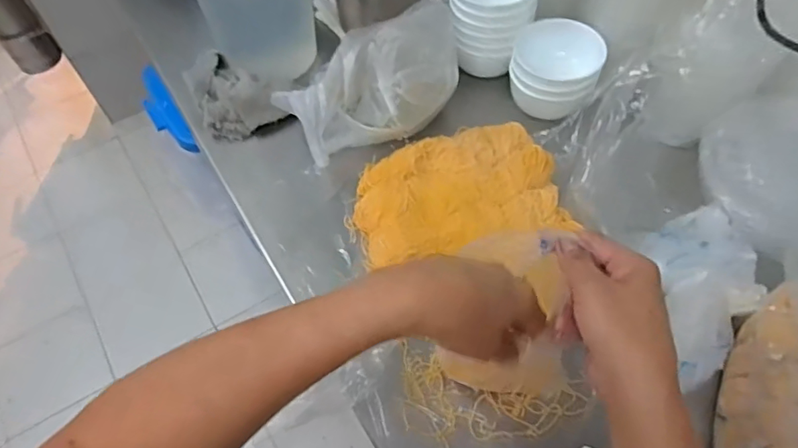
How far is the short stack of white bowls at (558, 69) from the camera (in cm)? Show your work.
Opposite edges: (557, 18), (557, 120)
Actual size: about 12.5 cm
Apparent size = 120 - 18 = 102 px
Focal length: about 510 px
Depth = focal length * actual size / apparent size = 510 * 12.5 / 102 = 62.5 cm
